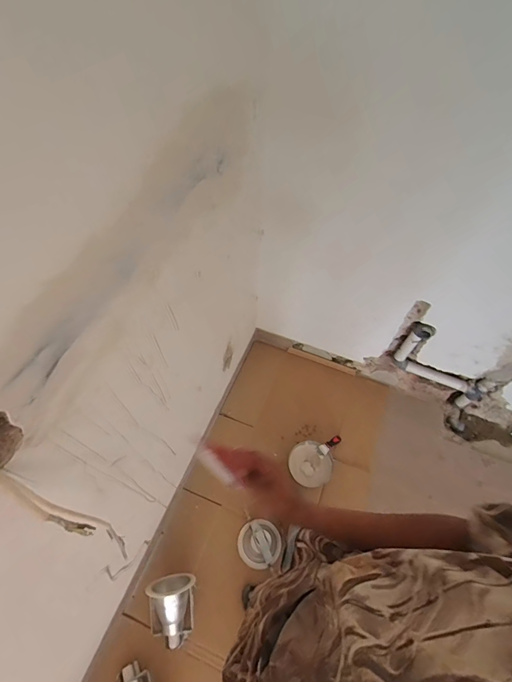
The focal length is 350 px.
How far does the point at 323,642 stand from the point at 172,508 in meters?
1.190

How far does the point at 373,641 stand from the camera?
0.895 feet

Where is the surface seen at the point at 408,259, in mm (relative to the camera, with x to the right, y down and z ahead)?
(521, -279, 1199)

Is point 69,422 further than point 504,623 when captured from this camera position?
Yes

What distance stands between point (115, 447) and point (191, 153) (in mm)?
632

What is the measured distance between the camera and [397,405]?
5.652 feet

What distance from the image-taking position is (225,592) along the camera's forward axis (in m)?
1.298

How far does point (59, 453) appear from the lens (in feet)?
1.949

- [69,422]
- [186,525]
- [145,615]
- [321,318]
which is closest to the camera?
[69,422]

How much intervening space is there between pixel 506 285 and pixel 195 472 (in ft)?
4.280

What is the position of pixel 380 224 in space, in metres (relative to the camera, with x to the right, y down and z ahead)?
(0.413, -0.385, 1.162)

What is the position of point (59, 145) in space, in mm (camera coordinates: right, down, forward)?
(-281, -280, 502)

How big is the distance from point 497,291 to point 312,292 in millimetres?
670

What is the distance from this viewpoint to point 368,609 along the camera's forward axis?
0.303 meters

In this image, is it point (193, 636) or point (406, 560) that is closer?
point (406, 560)

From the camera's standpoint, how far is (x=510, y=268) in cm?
102.3

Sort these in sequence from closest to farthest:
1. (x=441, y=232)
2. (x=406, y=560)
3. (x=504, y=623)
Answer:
(x=504, y=623), (x=406, y=560), (x=441, y=232)

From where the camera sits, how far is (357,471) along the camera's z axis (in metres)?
1.514

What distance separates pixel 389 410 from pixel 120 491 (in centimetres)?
131.9

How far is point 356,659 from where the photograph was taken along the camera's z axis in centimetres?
26.0

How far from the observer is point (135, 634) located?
3.858 ft

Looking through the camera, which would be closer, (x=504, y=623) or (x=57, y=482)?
(x=504, y=623)

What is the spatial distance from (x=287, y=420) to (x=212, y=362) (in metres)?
0.653
